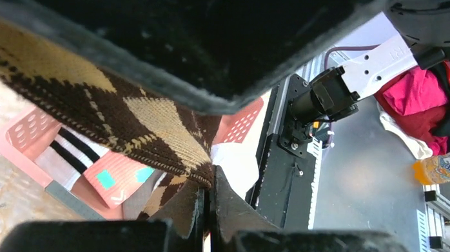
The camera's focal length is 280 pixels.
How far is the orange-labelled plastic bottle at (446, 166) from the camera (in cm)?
70.0
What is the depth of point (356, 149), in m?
0.66
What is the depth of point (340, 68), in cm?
45.1
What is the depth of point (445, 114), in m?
0.73
